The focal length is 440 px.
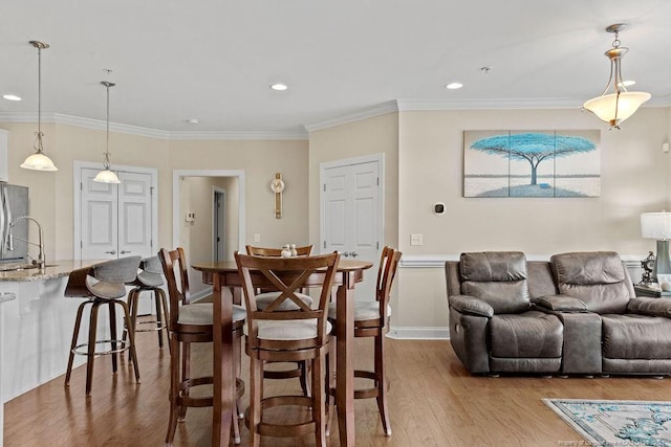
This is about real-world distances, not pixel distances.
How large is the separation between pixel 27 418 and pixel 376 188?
375 cm

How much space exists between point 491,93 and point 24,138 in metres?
5.54

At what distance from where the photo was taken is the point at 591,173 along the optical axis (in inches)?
187

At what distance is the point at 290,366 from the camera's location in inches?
149

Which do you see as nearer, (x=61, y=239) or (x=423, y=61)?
(x=423, y=61)

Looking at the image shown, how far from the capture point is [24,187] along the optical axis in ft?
17.1

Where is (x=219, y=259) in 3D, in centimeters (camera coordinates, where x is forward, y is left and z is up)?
(820, 217, -67)

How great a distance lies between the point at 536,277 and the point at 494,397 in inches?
59.8

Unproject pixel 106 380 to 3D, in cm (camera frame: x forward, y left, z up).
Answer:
(344, 180, -124)

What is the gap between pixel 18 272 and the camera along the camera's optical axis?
10.2ft

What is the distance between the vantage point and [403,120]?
492 cm

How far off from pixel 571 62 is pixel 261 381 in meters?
3.59

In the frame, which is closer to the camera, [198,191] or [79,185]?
[79,185]

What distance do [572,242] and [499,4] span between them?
118 inches

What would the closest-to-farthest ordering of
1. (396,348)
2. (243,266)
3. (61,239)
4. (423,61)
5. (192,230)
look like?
1. (243,266)
2. (423,61)
3. (396,348)
4. (61,239)
5. (192,230)

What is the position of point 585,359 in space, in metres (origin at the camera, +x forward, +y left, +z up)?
(3.49, -1.99, -1.09)

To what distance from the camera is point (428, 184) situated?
4.89 m

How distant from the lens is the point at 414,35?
3.21 m

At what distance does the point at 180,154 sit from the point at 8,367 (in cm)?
387

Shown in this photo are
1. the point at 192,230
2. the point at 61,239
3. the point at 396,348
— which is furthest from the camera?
the point at 192,230

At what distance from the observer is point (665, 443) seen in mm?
2428

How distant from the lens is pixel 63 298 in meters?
3.55

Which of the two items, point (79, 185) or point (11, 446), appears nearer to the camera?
point (11, 446)
